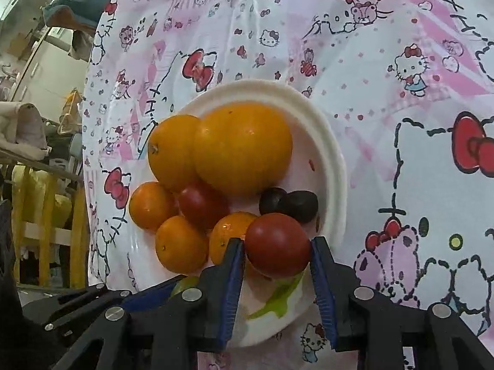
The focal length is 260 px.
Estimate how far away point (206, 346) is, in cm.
6.2
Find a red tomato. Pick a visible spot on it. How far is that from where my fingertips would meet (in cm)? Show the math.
Where the fingertips would meet: at (278, 251), depth ≈ 12.9 cm
Red tomato: at (277, 245), depth ≈ 10.9 cm
Ahead = object depth - fingertip depth = 10.9 - 12.9 = -2.0 cm
Right of the fingertips ≈ 0.0 cm
Down from the fingertips ≈ -0.9 cm
Straight-line distance = √(ahead² + right² + down²) = √((-2.0)² + 0.0² + (-0.9)²) = 2.2 cm
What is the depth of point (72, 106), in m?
1.476
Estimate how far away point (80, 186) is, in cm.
122.7
